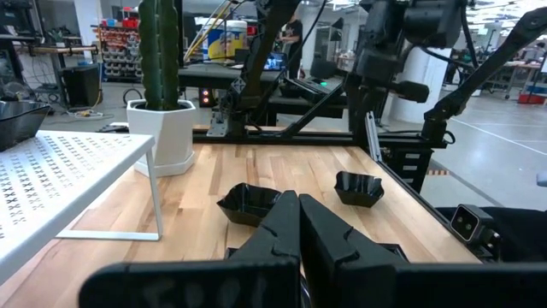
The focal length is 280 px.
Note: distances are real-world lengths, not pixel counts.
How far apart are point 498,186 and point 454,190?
44.4cm

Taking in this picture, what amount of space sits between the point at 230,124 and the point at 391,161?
1.739 feet

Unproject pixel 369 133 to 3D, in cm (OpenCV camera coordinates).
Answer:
(28.0, -6.8, 82.6)

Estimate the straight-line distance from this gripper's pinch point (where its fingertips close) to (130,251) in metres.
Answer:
0.386

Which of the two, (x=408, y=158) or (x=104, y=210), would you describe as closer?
(x=104, y=210)

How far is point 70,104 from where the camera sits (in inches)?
139.49

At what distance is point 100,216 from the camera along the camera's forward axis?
1.542 ft

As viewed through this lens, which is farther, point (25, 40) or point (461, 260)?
point (25, 40)

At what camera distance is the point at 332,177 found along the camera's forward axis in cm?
66.7

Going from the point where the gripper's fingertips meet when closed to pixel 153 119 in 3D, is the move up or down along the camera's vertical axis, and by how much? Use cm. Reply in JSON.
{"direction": "up", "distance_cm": 9.6}

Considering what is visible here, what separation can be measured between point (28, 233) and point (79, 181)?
71 mm

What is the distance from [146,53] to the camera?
554 millimetres

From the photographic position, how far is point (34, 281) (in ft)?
1.131

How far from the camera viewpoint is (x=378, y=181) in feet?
1.828

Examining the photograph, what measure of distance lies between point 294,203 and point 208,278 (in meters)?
0.062

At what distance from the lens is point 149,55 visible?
21.82 inches

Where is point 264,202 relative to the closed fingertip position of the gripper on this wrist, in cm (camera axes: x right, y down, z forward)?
(-3.1, 6.3, 39.0)

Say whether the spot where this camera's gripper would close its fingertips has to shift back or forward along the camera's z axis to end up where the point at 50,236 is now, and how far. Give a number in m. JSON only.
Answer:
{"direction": "forward", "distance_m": 0.084}

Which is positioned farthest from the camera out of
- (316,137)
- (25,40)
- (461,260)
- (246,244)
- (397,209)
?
(25,40)

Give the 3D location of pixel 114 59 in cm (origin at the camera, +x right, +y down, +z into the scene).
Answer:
(-234.7, -140.9, 397.7)

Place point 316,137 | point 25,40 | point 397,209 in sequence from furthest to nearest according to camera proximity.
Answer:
point 25,40
point 316,137
point 397,209

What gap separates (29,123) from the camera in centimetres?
32.9

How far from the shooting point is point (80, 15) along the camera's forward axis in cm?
388.6

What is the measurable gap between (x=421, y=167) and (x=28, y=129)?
992mm

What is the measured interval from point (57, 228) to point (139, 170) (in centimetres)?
43.9

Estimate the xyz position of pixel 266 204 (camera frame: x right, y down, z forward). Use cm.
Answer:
(-1.7, 8.5, 49.8)

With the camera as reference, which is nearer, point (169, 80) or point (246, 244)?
point (246, 244)
